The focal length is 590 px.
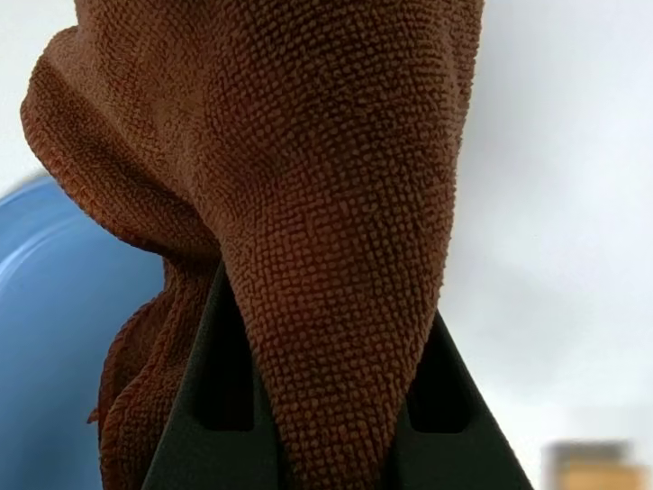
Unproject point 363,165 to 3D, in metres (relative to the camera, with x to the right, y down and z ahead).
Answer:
(0.004, -0.009, 0.071)

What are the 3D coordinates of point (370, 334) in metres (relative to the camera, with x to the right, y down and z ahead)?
(0.005, 0.011, 0.072)

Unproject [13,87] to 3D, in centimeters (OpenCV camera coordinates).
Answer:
(-16.7, -8.4, 29.7)

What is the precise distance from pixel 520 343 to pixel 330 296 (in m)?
0.248

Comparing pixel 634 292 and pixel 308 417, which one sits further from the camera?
pixel 634 292

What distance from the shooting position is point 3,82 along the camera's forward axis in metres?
0.297

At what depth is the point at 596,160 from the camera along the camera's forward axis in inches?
12.06

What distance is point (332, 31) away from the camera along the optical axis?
0.071 m

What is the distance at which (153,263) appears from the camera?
0.286 metres

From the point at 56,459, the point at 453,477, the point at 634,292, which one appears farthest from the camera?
the point at 634,292

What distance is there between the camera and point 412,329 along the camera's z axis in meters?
0.074

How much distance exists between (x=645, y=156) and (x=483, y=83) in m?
0.086

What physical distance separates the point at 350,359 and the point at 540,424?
25.6cm

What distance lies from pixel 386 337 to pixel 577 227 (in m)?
0.259

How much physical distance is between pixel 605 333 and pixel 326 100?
0.272 metres

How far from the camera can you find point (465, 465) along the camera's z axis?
0.071m

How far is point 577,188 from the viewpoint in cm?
30.5

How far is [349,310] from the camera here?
7.2cm

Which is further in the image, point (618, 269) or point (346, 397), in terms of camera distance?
point (618, 269)

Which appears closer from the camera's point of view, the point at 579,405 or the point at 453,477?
the point at 453,477

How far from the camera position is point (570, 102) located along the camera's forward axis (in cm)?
30.8

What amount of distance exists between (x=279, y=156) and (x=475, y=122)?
0.250m

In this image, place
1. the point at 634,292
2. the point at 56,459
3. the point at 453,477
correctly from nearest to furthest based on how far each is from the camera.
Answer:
the point at 453,477, the point at 56,459, the point at 634,292
